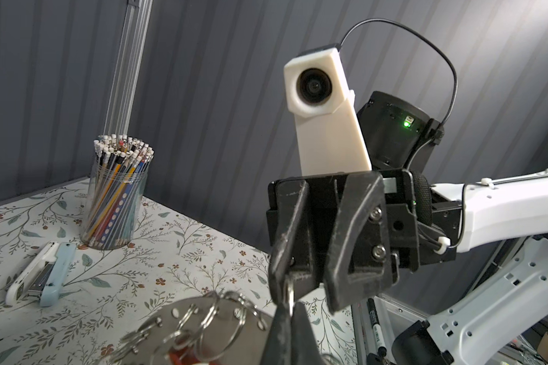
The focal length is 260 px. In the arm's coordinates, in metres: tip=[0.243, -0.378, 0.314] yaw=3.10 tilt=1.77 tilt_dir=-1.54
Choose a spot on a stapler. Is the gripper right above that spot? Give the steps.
Stapler: at (41, 279)
Where the gripper would land: below the picture
Offset right in the picture ≈ -0.271 m
Offset up in the picture ≈ 0.238 m
Picture right, in the arm's axes = (cos(yaw), sin(yaw)) = (cos(3.10), sin(3.10)) = (-0.999, 0.042)
Picture up, in the arm's axes = (-sin(yaw), cos(yaw)) = (-0.042, -0.999)
Move = offset right × picture right + offset up × picture up = -0.271 × (-0.999, 0.042) + 0.238 × (-0.042, -0.999) = (0.261, -0.249) m
Goal = tip + move = (0.243, -0.378) + (0.261, -0.249) = (0.504, -0.627) m
Distance to move = √(0.261² + (-0.249)²) = 0.361 m
Lined up (within 0.02 m)? 0.361 ≥ 0.02, so no
